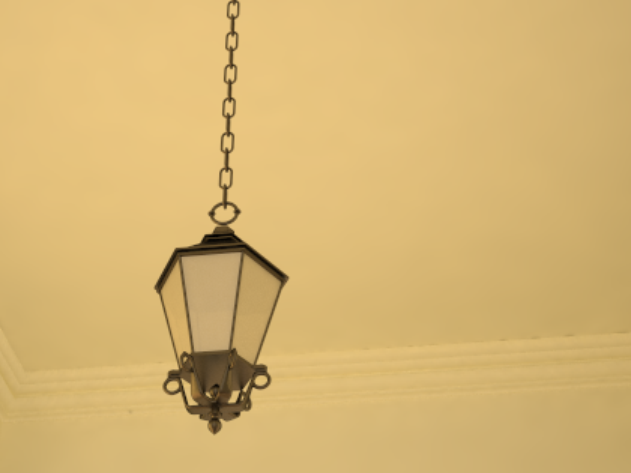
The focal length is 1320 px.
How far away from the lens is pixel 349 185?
7427 millimetres

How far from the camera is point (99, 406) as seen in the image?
8.81 m

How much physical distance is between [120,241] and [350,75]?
1.84 metres

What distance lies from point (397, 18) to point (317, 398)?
3.03 m

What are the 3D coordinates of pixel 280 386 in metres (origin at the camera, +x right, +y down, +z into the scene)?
(-0.23, 0.99, 8.69)

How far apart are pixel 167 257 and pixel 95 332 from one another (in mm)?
960

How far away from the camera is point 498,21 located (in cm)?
653

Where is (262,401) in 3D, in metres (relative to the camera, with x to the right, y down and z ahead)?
(-0.35, 1.09, 8.72)

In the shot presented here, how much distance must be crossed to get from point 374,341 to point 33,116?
279 centimetres

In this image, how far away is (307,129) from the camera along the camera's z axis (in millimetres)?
7084

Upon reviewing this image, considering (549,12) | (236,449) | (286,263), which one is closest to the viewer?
(549,12)

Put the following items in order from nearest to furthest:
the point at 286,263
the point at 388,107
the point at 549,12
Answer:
the point at 549,12 < the point at 388,107 < the point at 286,263

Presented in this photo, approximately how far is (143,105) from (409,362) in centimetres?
272

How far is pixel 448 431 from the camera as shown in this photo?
8474 millimetres

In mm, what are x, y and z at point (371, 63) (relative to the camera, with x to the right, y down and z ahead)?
(268, -824, 6729)

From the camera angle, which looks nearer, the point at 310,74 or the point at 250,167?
the point at 310,74

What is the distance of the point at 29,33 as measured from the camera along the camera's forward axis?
6.55 meters

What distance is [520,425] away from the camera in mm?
8438

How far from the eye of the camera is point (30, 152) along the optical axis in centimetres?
720

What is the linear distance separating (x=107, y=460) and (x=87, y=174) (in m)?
2.22

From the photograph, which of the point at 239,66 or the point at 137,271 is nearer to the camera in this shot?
the point at 239,66

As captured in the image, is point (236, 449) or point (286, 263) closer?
point (286, 263)

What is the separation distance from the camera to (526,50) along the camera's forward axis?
21.9ft
